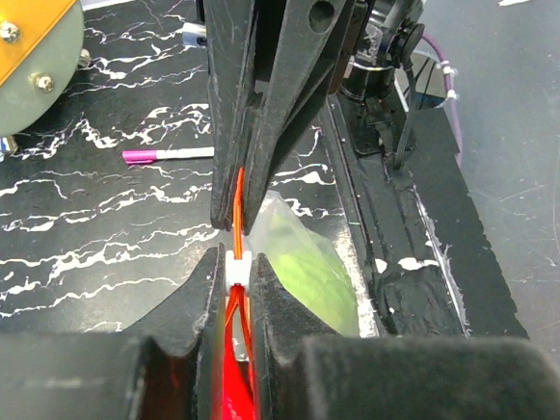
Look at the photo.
[request] Compute the norm of the vector from the spot at (466, 161) to the spot at (14, 276).
(A) 88 cm
(B) 52 cm
[reply] B
[request] Which is farther from the spot the photo was taken from, the spot at (14, 276) or the spot at (232, 261)?
(A) the spot at (14, 276)
(B) the spot at (232, 261)
[reply] A
[request] If I'm looking through this camera, how far away is the spot at (305, 180)?
(A) 48 cm
(B) 29 cm
(C) 78 cm
(D) 18 cm
[reply] A
[request] How far into the scene is the spot at (403, 285), counting from the camera?
(A) 17 cm
(B) 11 cm
(C) 27 cm
(D) 43 cm
[reply] D
[request] Any idea how far the spot at (103, 249) is from the spot at (403, 285)?
(A) 16 cm
(B) 64 cm
(C) 32 cm
[reply] C
